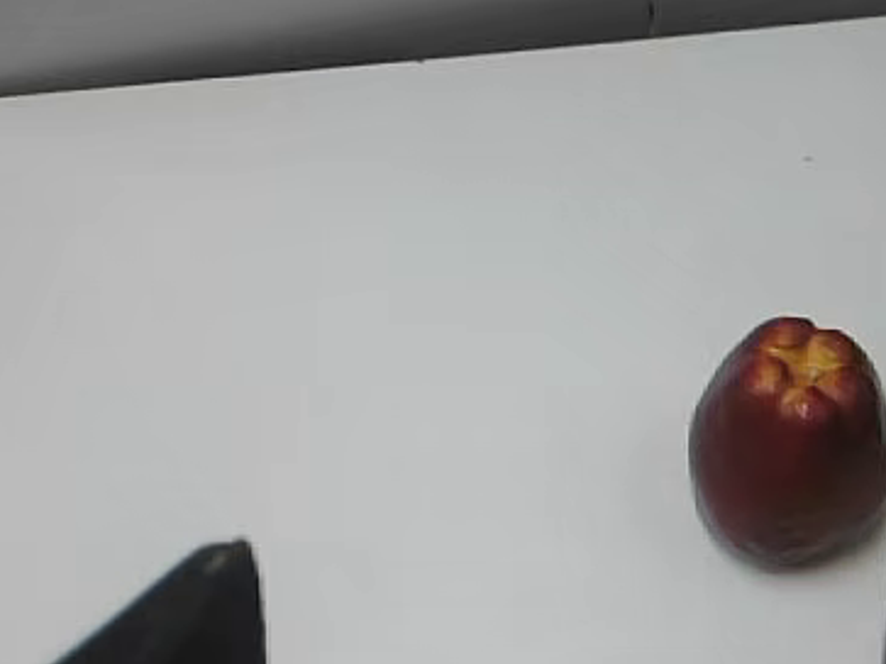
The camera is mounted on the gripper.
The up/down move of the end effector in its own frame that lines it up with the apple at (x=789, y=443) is 107 millimeters down.
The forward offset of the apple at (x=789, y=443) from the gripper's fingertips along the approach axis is 245 millimeters.
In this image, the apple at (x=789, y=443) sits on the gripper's right.
